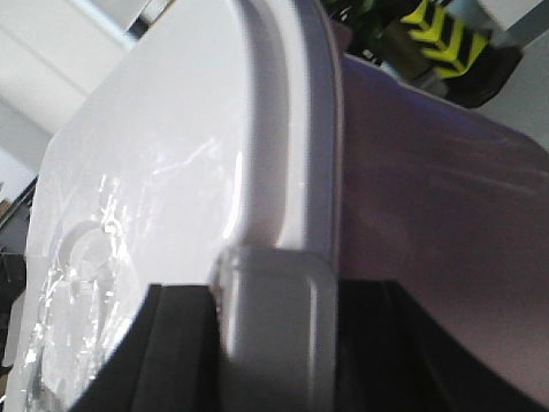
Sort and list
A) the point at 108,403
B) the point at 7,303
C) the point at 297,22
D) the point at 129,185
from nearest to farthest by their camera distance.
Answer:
the point at 108,403, the point at 297,22, the point at 129,185, the point at 7,303

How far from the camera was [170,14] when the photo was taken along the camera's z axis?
20.5cm

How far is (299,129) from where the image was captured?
120 millimetres

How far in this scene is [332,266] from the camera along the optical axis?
0.382ft

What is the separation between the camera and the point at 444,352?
0.306 feet

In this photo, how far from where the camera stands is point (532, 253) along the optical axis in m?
0.189

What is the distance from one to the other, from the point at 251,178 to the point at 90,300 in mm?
114

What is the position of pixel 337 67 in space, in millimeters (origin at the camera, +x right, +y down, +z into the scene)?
(15, -34, 136)

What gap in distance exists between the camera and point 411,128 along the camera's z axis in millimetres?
169

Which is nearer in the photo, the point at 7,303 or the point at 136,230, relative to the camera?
the point at 136,230

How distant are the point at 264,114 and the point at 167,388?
61 millimetres

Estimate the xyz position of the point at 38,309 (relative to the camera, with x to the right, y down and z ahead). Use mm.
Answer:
(-107, 46, 261)

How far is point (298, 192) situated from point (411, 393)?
0.043 metres

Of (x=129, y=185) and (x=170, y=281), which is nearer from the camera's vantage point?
(x=170, y=281)

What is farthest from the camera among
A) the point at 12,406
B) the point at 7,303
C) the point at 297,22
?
the point at 7,303

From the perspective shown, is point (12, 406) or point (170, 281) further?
point (12, 406)

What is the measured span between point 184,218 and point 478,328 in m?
0.090

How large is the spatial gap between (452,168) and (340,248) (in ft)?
0.207

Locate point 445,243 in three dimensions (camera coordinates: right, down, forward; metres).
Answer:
(0.048, 0.010, 0.163)

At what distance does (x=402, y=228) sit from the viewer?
0.151 meters

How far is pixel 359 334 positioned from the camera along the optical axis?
4.03 inches

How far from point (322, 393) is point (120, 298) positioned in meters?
0.106

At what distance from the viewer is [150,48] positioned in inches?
8.60
